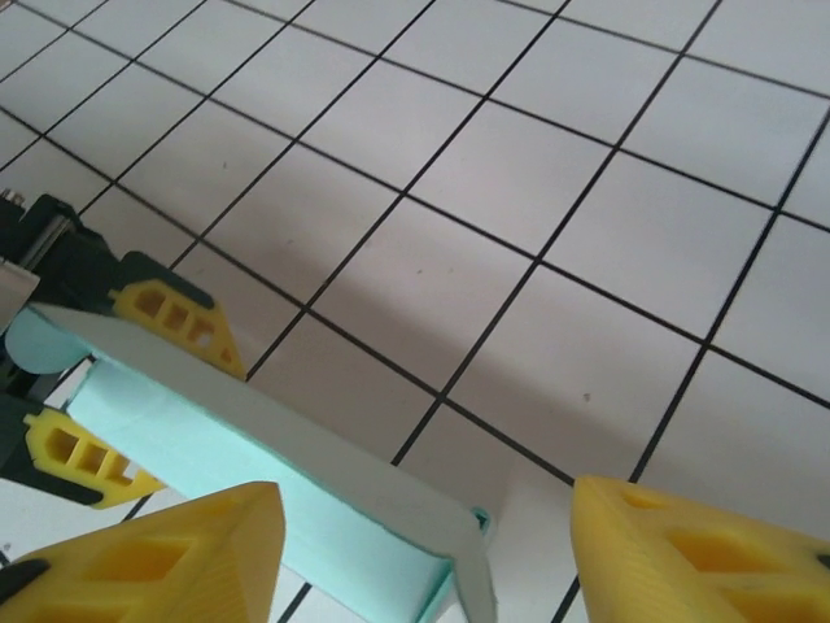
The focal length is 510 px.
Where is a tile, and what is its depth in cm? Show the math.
Location: (735, 130)
Edge pixels: (655, 99), (802, 154)
Apparent span = √((802 − 655)² + (154 − 99)²) = 157 px
Real span ≈ 9.4 cm
Distance = focal length × real span / apparent span = 510 × 9.4 / 157 = 30.5 cm
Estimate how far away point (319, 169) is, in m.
0.358
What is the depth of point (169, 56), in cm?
44.1
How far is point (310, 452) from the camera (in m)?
0.139
